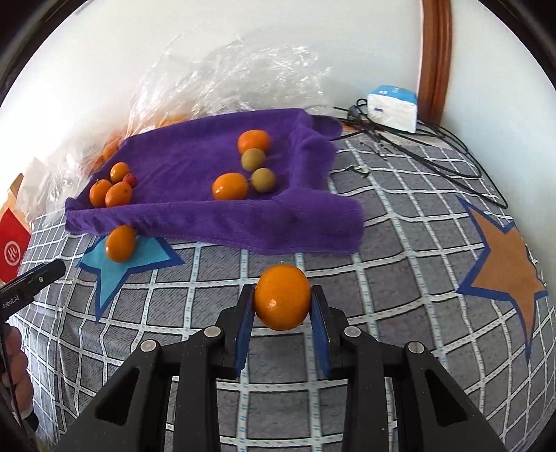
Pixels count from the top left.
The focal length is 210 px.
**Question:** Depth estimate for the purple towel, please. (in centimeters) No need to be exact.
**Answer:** I'd say 27cm.

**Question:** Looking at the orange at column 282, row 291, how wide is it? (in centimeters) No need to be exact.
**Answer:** Roughly 3cm.

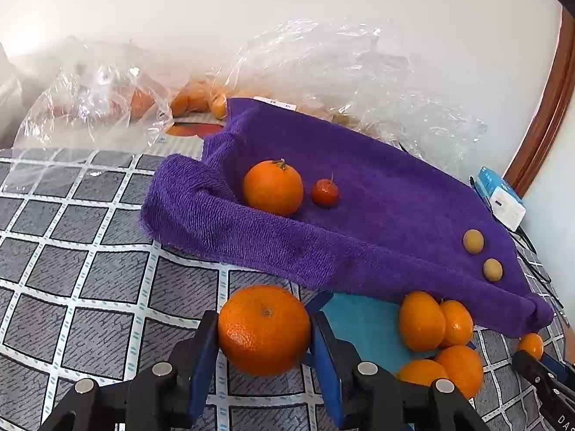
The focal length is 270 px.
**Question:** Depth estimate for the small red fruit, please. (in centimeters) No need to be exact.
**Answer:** I'd say 21cm.

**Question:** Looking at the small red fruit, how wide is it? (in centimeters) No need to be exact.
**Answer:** Roughly 2cm.

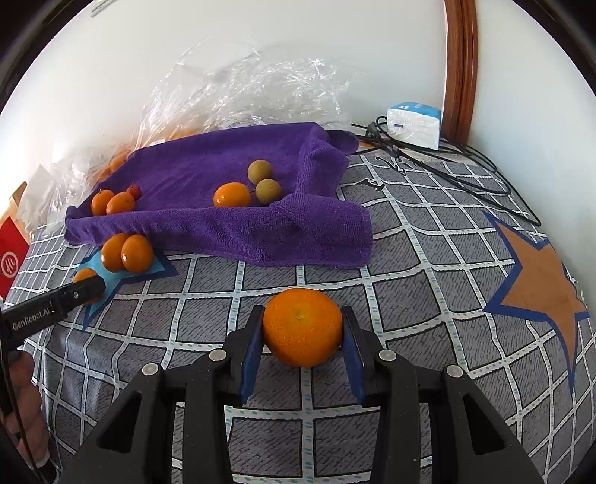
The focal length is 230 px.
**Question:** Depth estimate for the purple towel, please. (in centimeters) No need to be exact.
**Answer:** I'd say 14cm.

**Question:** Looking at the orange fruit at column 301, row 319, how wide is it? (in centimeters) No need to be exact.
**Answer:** Roughly 4cm.

